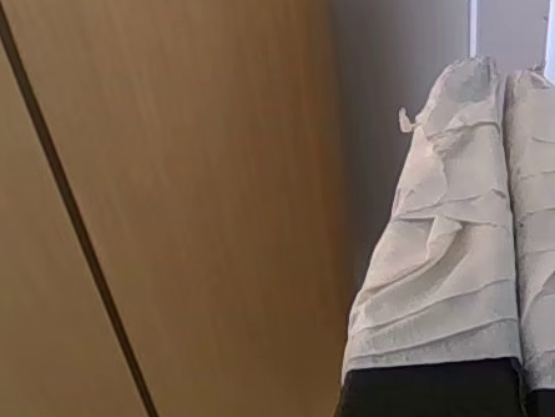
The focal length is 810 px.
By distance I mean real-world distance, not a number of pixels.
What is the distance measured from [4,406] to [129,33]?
0.386 m

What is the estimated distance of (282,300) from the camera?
52.3 cm

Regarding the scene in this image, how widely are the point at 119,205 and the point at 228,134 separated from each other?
0.093m

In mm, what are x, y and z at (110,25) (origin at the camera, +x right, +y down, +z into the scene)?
(-79, -89, 405)

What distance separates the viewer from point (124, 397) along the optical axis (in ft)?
2.095

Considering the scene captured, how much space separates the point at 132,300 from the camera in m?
0.554

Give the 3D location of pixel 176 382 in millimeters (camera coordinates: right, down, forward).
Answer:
(-68, 122, 613)

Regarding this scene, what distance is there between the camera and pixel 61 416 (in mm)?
677

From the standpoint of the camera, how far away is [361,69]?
1.770ft

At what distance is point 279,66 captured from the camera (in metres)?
0.397

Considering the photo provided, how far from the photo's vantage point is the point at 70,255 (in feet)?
1.752

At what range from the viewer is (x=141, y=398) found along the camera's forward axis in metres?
0.634

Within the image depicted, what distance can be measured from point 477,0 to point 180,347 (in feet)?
1.004

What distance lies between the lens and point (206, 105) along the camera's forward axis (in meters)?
0.426

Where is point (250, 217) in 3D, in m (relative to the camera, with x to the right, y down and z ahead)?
(-0.014, 0.004, 0.476)
